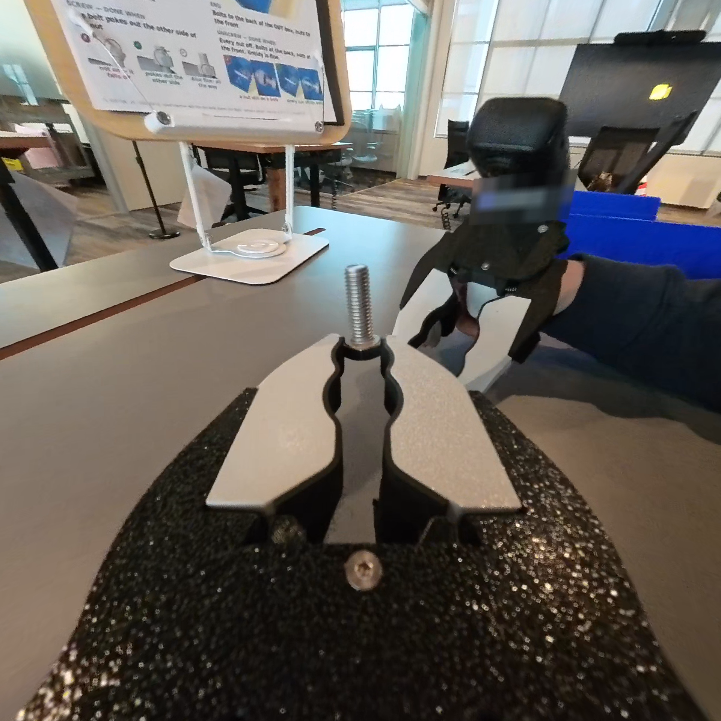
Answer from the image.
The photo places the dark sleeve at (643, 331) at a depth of 23.5 centimeters.
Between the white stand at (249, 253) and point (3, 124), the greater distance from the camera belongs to point (3, 124).
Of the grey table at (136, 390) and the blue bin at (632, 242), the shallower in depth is the grey table.
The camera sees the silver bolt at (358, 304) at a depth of 11.7 centimeters.
